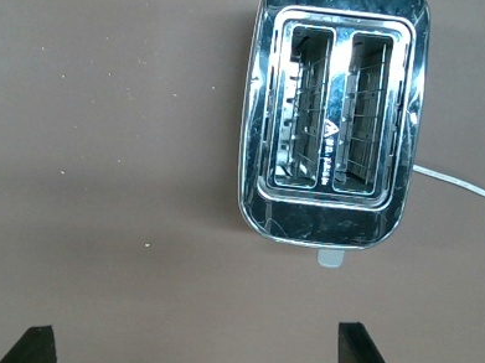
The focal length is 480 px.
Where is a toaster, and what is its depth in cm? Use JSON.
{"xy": [335, 138], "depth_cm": 42.4}
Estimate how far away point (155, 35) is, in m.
0.591
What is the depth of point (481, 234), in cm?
60.7
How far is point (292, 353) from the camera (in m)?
0.628
